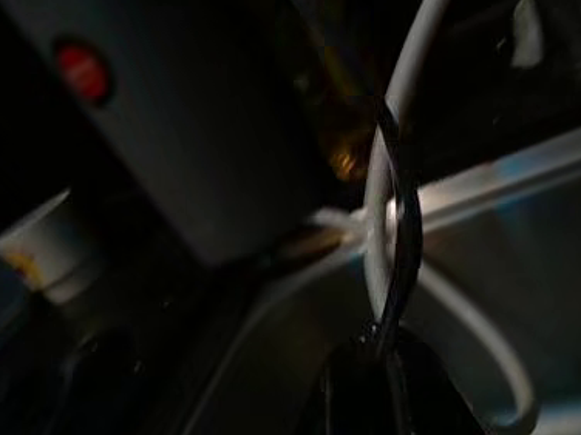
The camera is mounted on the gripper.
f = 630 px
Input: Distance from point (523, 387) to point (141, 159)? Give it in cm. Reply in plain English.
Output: The real-world distance between point (141, 159) and point (523, 387) is approximately 29.1 centimetres.
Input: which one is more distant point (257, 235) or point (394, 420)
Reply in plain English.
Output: Between point (394, 420) and point (257, 235), the one that lies farther from the camera is point (257, 235).
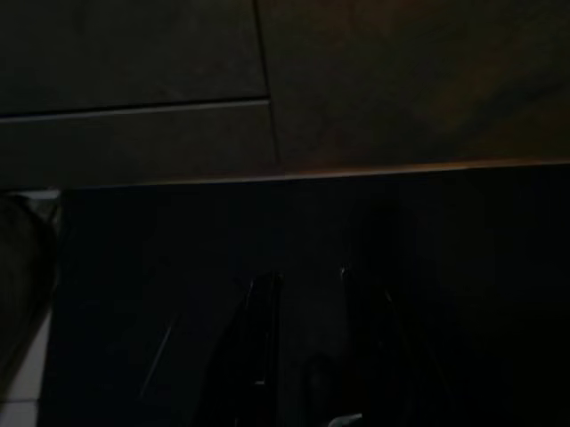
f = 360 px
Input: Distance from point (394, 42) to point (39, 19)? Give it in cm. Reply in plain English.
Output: The real-world distance between point (39, 19) and point (394, 42) is approximately 30.7 centimetres.
